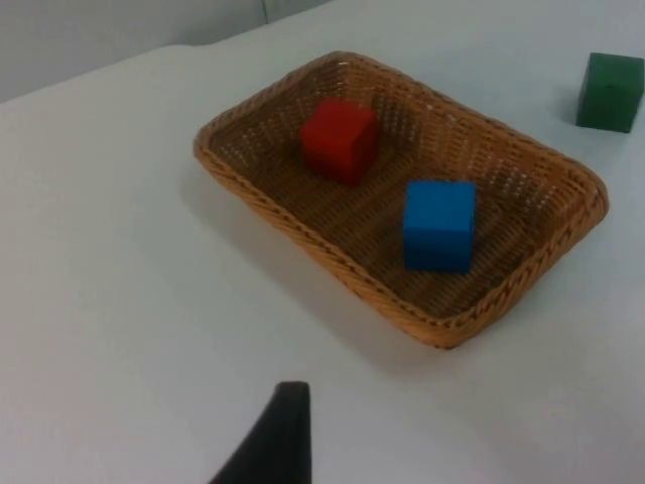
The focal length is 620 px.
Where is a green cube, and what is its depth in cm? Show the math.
Position in the image: (612, 86)
Edge pixels: (606, 130), (617, 56)
Size in the image = sqrt((617 - 606)**2 + (130 - 56)**2) = 75 px
True size ~ 6.7 cm
Distance from the camera = focal length * true size / size in the image = 620 * 6.7 / 75 = 55.4 cm
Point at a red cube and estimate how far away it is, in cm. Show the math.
Position in the image: (339, 138)
Edge pixels: (326, 177), (352, 103)
Size in the image = sqrt((352 - 326)**2 + (177 - 103)**2) = 78 px
True size ~ 6.8 cm
Distance from the camera = focal length * true size / size in the image = 620 * 6.8 / 78 = 54.1 cm
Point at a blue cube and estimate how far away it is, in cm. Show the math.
Position in the image: (439, 207)
Edge pixels: (436, 270), (441, 181)
Size in the image = sqrt((441 - 436)**2 + (270 - 181)**2) = 89 px
True size ~ 6.8 cm
Distance from the camera = focal length * true size / size in the image = 620 * 6.8 / 89 = 47.4 cm
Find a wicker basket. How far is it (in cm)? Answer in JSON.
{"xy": [540, 201], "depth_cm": 49.7}
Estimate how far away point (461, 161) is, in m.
0.538
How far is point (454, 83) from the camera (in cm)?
65.3
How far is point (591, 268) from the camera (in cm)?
48.8
